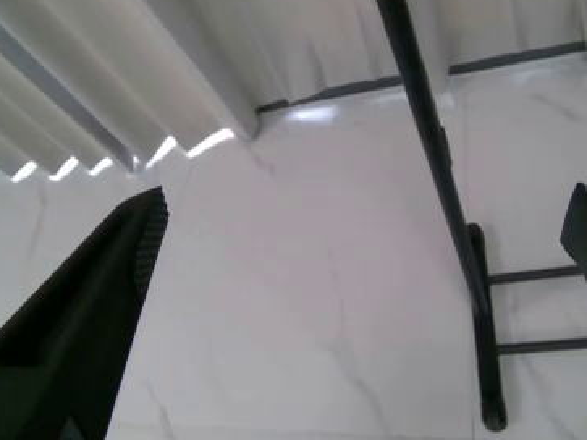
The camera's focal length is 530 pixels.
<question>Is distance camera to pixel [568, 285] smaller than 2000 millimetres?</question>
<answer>yes</answer>
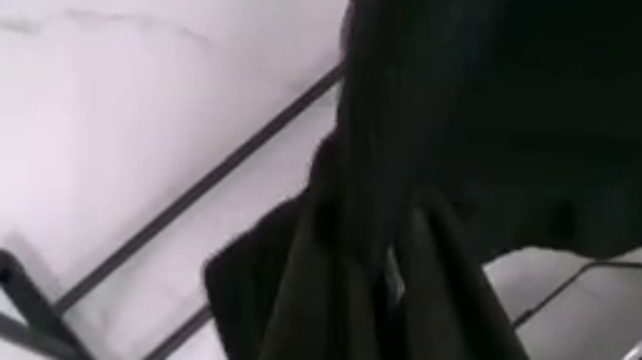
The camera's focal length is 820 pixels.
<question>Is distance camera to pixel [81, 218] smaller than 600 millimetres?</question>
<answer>no</answer>
